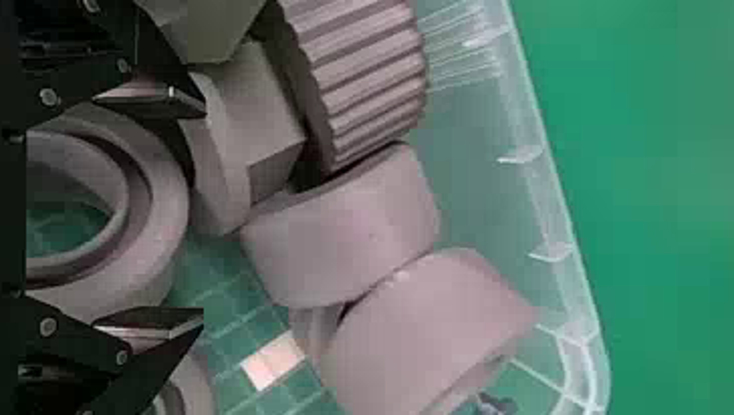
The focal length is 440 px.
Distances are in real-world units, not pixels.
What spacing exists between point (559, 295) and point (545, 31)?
0.248 meters

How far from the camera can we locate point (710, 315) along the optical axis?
492 millimetres

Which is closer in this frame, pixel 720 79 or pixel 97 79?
pixel 97 79

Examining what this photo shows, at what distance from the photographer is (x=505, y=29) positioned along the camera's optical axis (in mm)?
155

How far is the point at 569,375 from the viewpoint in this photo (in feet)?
0.695

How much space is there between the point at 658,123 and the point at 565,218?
329mm

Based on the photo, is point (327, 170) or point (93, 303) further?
point (327, 170)

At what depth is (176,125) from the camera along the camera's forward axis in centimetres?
18.5

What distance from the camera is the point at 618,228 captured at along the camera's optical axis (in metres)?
0.411

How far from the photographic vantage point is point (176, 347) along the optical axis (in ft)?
0.449

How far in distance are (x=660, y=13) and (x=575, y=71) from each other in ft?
0.416

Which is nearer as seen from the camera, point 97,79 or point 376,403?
point 97,79

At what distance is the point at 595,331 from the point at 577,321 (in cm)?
1.1

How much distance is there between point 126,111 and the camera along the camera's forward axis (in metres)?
0.136

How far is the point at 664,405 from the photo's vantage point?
1.566ft

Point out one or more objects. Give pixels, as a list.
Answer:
- gray ring [156,204]

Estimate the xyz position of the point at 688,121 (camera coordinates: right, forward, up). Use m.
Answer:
(0.337, 0.435, 0.090)

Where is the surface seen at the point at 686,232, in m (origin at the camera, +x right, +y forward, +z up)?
(0.351, 0.455, -0.028)
